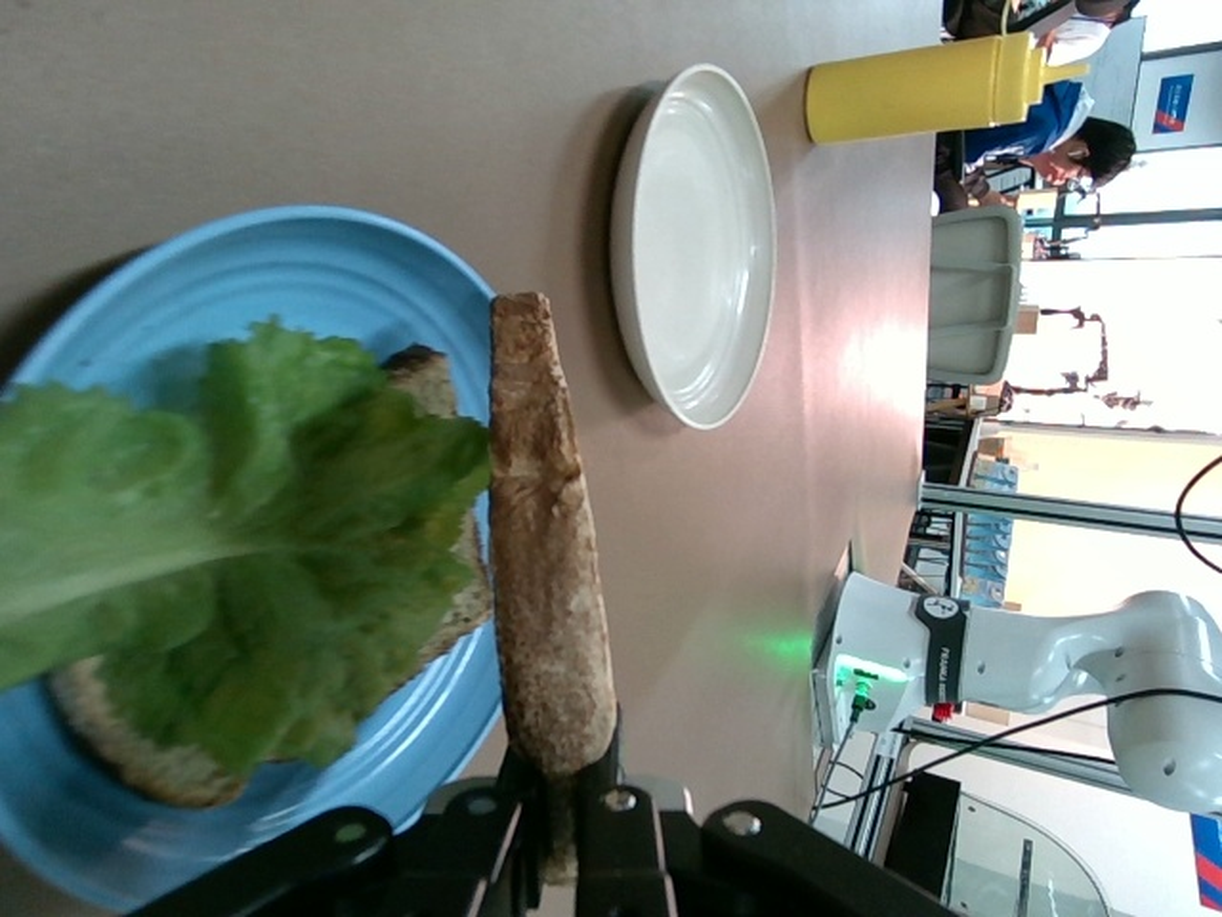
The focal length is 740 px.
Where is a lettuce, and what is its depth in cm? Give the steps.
Location: (249, 554)
Opposite edges: (244, 341), (244, 772)
Span in the image = 772 − 341 = 431 px
True span ≈ 11.1 cm
Distance from the camera = focal length × true span / span in the image = 740 × 11.1 / 431 = 19.1 cm
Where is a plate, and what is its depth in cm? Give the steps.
Location: (694, 214)
Opposite edges: (693, 67), (693, 425)
Span in the image = 425 − 67 = 358 px
True span ≈ 19.7 cm
Distance from the camera = focal length × true span / span in the image = 740 × 19.7 / 358 = 40.7 cm
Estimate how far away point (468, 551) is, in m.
0.24
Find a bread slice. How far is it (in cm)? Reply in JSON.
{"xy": [180, 774], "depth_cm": 19.1}
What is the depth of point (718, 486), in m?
0.54
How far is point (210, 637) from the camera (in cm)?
18.4
